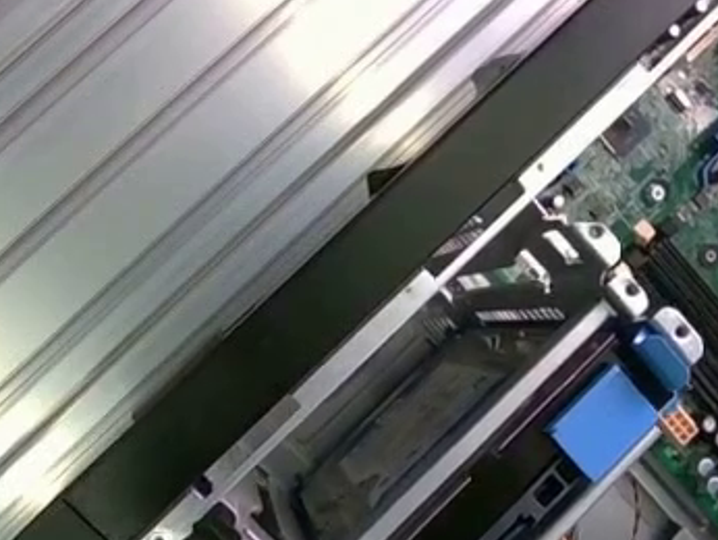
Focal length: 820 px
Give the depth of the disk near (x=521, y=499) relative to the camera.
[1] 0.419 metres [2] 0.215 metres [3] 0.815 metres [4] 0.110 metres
2
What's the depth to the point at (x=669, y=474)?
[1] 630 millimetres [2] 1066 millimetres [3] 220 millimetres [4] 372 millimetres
4
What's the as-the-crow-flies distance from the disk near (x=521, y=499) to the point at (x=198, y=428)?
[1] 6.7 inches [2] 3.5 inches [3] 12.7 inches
2
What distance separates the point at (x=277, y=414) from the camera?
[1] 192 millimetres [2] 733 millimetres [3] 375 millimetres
1
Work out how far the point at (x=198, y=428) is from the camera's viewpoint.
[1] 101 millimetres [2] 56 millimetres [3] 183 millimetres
3
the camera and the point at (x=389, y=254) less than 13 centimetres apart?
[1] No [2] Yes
1
